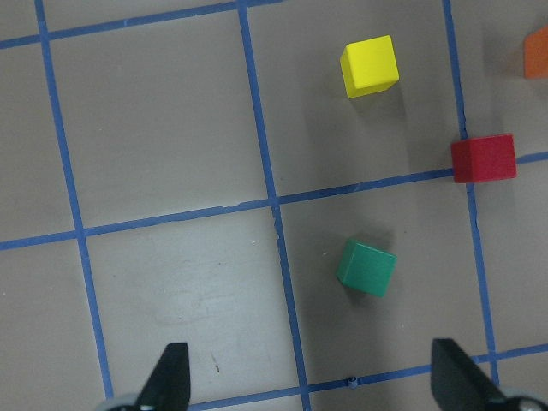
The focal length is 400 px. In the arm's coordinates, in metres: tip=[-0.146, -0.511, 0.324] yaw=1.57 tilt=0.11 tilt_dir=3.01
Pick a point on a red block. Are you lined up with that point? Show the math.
Red block: pixel (482, 158)
Spot straight below the gripper: (285, 253)
Error right in the image ~ 0.219 m
Error up in the image ~ 0.105 m
Image right, in the arm's axes = (cos(yaw), sin(yaw)) = (cos(1.57), sin(1.57)) = (0.001, 1.000)
Image up, in the arm's axes = (-sin(yaw), cos(yaw)) = (-1.000, 0.001)
Move = error right * image right + error up * image up = 0.219 * (0.001, 1.000) + 0.105 * (-1.000, 0.001) = (-0.105, 0.219) m
New position = tip + move = (-0.146, -0.511) + (-0.105, 0.219) = (-0.251, -0.292) m
Distance to move = sqrt((-0.105)**2 + 0.219**2) = 0.243 m
Lined up (within 0.02 m)? 0.243 >= 0.02, so no
